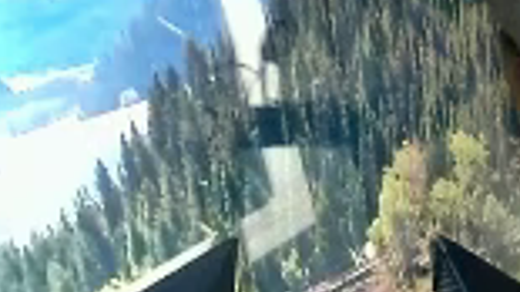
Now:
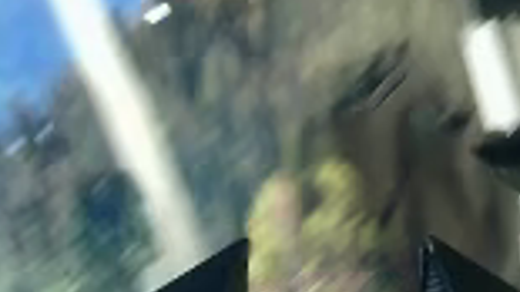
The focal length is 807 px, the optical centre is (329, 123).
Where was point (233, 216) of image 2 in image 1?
[368, 174]
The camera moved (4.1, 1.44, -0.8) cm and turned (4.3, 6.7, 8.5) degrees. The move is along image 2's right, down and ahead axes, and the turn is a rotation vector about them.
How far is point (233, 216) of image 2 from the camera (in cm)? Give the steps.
Same point in image 1: (368, 174)
Lens distortion: small
With the camera's turn undone = (368, 174) rotated by (-4.3, -6.7, -8.5) degrees = (285, 236)
Disparity in x = 285 − 233 = 52 px
Pixels from centre = 285 − 329 = -44 px
Depth = (focal length × move right − pixels from centre × move ahead) / disparity = (807 × 4.1 − (-44) × (-0.8)) / 52 = (3308.7 − 35.2) / 52 = 3273.5 / 52 = 63.0 cm
